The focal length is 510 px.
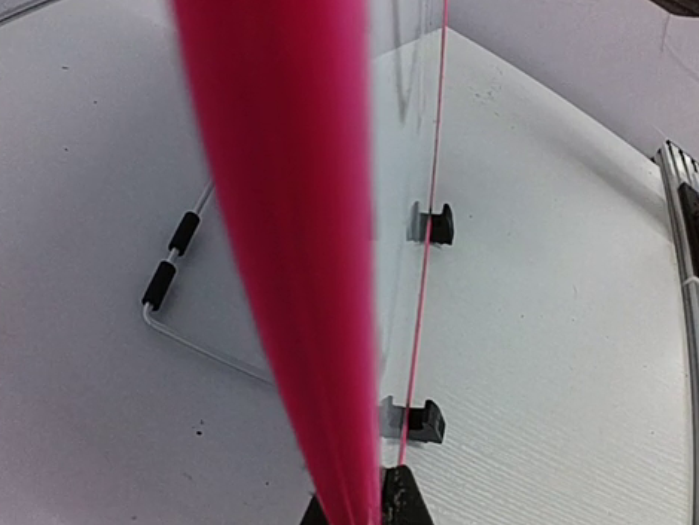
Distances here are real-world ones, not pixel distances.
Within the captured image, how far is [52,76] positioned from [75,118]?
0.193 feet

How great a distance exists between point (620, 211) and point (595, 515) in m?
0.354

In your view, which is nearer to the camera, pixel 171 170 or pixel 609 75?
pixel 171 170

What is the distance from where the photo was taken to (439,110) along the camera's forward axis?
1.613 feet

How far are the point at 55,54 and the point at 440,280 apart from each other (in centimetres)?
36.3

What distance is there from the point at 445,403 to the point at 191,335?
15.0 cm

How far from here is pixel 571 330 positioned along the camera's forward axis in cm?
36.3

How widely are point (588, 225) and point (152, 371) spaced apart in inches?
16.30

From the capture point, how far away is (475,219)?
40.4 centimetres

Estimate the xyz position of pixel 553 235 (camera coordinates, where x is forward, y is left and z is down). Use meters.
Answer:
(0.431, -0.184, -0.022)

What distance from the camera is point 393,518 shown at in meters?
0.079

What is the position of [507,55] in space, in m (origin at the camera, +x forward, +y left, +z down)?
(0.672, -0.231, -0.300)

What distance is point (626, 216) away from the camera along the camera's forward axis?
507 millimetres

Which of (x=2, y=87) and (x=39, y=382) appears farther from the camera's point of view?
(x=2, y=87)

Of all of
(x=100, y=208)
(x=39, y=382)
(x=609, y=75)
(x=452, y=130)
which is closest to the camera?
(x=39, y=382)

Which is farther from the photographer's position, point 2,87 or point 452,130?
point 452,130

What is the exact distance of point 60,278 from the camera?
0.251 m

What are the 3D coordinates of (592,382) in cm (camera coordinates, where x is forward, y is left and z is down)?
(33.8, -17.8, 9.2)

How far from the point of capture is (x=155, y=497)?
206 millimetres

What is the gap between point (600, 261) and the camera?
0.435 m

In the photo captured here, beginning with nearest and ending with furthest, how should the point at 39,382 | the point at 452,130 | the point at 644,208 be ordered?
the point at 39,382
the point at 452,130
the point at 644,208

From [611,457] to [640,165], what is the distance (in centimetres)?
46.7

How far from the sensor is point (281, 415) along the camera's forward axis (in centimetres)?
25.3
